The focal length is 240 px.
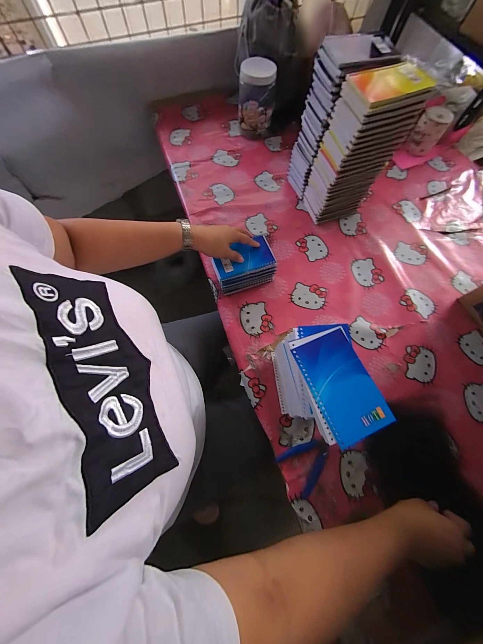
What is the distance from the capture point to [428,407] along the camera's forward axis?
0.489 meters

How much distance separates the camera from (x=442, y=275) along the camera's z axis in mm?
610

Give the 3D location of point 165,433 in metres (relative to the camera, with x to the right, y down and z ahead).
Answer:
(-0.074, 0.107, 0.229)

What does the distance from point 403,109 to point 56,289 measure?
60.2 cm

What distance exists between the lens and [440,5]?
2.380 ft

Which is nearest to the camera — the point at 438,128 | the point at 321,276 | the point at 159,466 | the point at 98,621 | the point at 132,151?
the point at 98,621

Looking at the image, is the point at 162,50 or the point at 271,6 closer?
the point at 271,6

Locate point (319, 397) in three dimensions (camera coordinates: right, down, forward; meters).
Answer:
(0.099, 0.096, 0.299)

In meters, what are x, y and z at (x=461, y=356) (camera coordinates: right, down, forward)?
(0.503, 0.080, 0.541)

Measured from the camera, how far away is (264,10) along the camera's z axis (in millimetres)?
591

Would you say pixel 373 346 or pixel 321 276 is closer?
pixel 373 346

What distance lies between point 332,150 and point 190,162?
431 mm

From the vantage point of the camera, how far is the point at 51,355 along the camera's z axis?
18.4 centimetres

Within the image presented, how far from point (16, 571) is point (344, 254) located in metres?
0.705

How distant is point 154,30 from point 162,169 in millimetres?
359

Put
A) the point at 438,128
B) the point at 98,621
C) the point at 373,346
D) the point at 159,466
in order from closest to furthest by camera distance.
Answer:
the point at 98,621 → the point at 159,466 → the point at 373,346 → the point at 438,128

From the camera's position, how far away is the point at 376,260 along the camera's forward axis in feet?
2.029

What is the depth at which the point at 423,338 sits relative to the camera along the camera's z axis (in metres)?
0.548

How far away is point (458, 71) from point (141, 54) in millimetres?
1331

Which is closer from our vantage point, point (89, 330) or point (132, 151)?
point (89, 330)

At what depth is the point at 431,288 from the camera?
59.7cm

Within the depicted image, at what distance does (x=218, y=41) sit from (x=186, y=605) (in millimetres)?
1174

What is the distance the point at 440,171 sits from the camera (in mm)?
734
